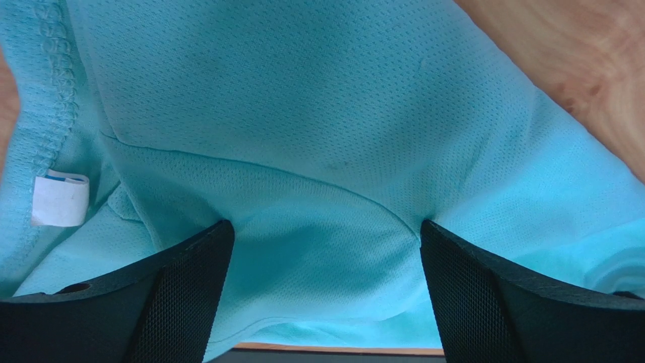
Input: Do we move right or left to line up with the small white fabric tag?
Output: left
